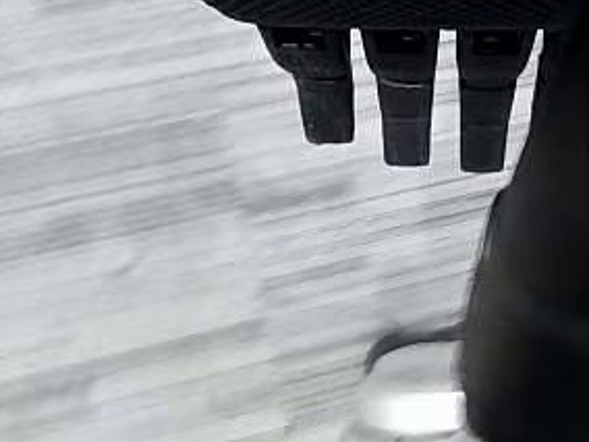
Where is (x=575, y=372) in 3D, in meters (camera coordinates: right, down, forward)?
(0.032, 0.018, 0.071)

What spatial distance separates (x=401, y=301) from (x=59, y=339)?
12.62 inches

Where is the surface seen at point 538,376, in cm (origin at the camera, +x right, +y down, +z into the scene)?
(3.0, 2.0, 7.8)

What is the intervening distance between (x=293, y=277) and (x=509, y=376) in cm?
56.3

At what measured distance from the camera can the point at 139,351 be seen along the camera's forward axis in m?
0.682

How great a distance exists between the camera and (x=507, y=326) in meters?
0.078

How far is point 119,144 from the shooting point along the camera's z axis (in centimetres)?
66.3

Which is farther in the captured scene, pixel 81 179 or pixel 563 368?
pixel 81 179

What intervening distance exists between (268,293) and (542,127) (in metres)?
0.598

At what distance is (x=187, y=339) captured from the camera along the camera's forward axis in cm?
67.2

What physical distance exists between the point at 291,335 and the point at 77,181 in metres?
0.248

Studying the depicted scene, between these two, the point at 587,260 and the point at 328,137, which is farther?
the point at 328,137

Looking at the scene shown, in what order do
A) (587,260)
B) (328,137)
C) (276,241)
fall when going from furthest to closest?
(276,241) → (328,137) → (587,260)

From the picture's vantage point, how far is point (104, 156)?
0.666m

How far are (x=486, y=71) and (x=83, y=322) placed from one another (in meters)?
0.622

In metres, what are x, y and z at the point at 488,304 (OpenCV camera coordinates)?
(0.025, 0.011, 0.082)

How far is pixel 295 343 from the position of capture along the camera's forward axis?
0.649m

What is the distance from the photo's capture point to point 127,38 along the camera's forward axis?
2.123 ft

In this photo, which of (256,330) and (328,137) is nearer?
(328,137)

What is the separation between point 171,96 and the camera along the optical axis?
0.649 meters

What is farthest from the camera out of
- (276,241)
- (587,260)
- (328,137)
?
(276,241)

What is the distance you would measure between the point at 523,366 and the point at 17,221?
66.7 centimetres

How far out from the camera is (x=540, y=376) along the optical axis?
0.077 metres
